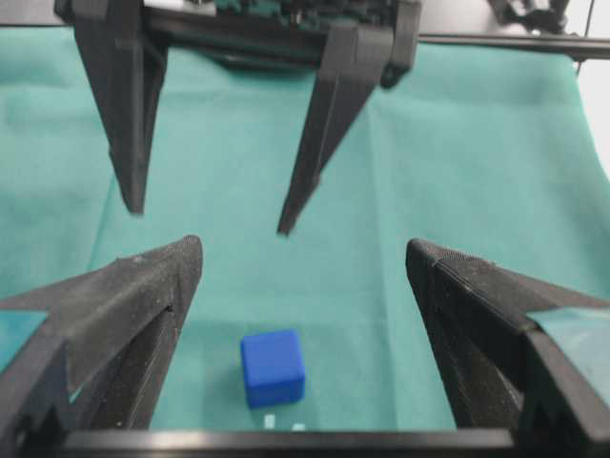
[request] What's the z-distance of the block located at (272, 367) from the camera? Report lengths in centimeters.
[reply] 38.9 cm
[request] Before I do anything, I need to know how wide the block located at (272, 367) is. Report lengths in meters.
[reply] 0.039 m
